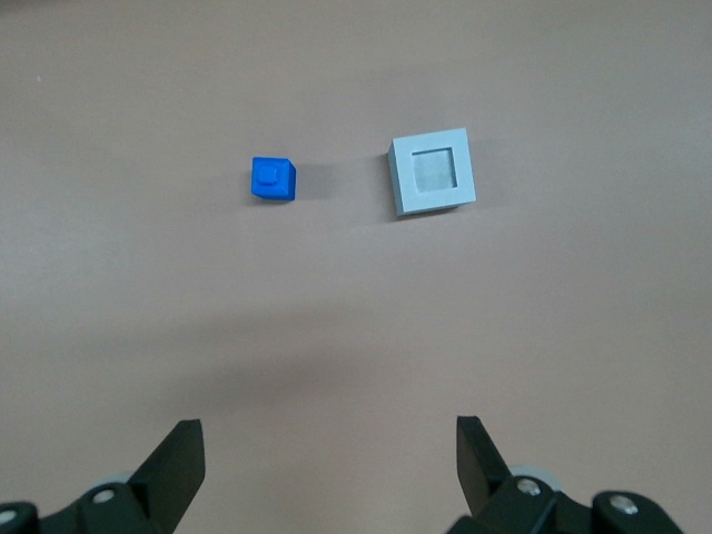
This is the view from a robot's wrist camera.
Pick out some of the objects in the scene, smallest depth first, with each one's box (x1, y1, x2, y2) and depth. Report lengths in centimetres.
1. small blue cube: [251, 157, 296, 201], 51.1 cm
2. light blue square block: [388, 128, 476, 216], 52.9 cm

